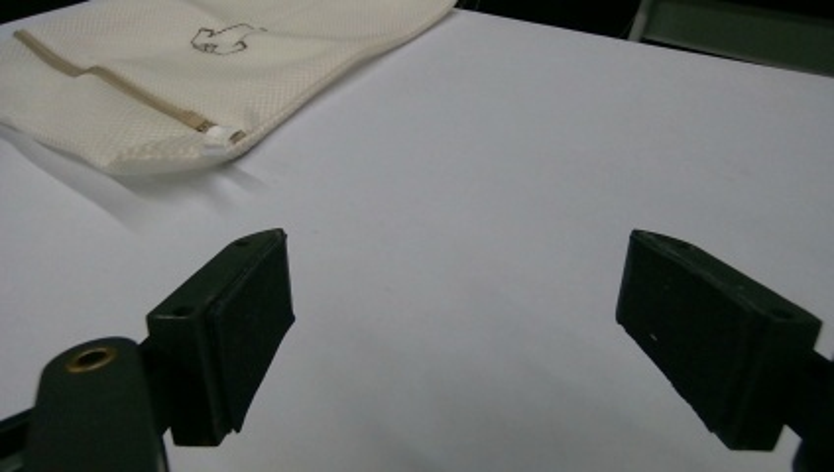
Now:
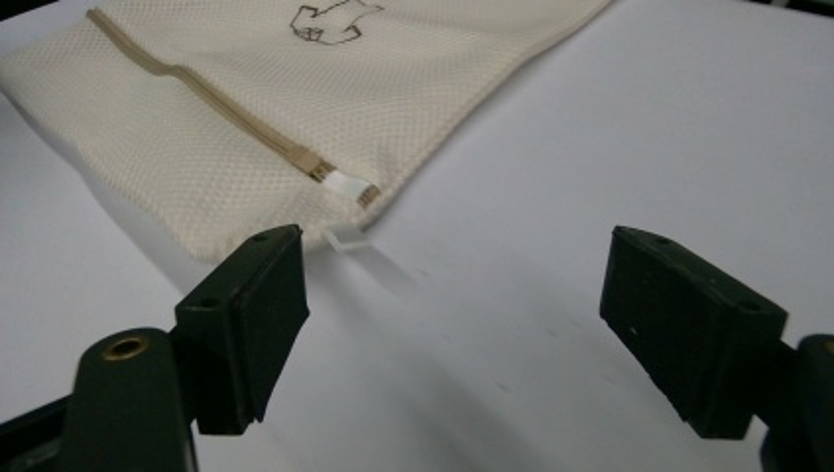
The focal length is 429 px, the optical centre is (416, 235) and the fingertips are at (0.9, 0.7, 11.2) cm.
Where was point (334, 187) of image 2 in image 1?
[213, 134]
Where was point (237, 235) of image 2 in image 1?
[133, 151]
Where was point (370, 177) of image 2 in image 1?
[238, 126]
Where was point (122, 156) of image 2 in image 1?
[47, 123]
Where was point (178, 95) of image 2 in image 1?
[94, 85]
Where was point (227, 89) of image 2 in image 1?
[135, 80]
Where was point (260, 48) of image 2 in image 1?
[164, 56]
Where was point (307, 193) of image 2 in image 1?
[191, 136]
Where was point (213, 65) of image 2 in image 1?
[124, 65]
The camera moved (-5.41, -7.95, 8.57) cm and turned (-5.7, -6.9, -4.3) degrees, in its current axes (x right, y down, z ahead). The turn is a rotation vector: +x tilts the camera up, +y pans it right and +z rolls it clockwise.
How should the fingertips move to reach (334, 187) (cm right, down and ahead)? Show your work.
Same point in image 1: (213, 134)
Lens distortion: small
Corrected for the turn = (213, 134) rotated by (5.7, 6.9, 4.3) degrees = (278, 81)
Shift in y = 81 − 187 = -106 px
Pixels from centre = 81 − 235 = -154 px
Depth = (focal length × move down − pixels from centre × move ahead) ÷ shift = (429 × (-7.95) − (-154) × 8.57) ÷ (-106) = (-3410.55 − (-1319.78)) ÷ (-106) = -2090.77 ÷ (-106) = 19.7 cm
Right of the camera = (x − centre x) × depth ÷ focal length = (334 − 416) × 19.7 ÷ 429 = -3.8 cm
Down from the camera = (y − centre y) × depth ÷ focal length = (187 − 235) × 19.7 ÷ 429 = -2.2 cm
Offset = (right, down, depth) − fingertips = (-3.8, -2.2, 19.7) − (0.9, 0.7, 11.2) = (-4.7, -2.9, 8.5) cm
Would closing now pinch that exact spot? no
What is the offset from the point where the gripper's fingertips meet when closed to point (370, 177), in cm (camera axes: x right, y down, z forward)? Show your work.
Same point in image 1: (238, 126)
Lens distortion: small
Corrected for the turn = (238, 126) rotated by (5.7, 6.9, 4.3) degrees = (301, 74)
Shift in y = 74 − 177 = -103 px
Pixels from centre = 74 − 235 = -161 px
Depth = (focal length × move down − pixels from centre × move ahead) ÷ shift = (429 × (-7.95) − (-161) × 8.57) ÷ (-103) = (-3410.55 − (-1379.77)) ÷ (-103) = -2030.78 ÷ (-103) = 19.7 cm
Right of the camera = (x − centre x) × depth ÷ focal length = (370 − 416) × 19.7 ÷ 429 = -2.1 cm
Down from the camera = (y − centre y) × depth ÷ focal length = (177 − 235) × 19.7 ÷ 429 = -2.7 cm
Offset = (right, down, depth) − fingertips = (-2.1, -2.7, 19.7) − (0.9, 0.7, 11.2) = (-3.0, -3.4, 8.5) cm
Would closing now pinch that exact spot? no
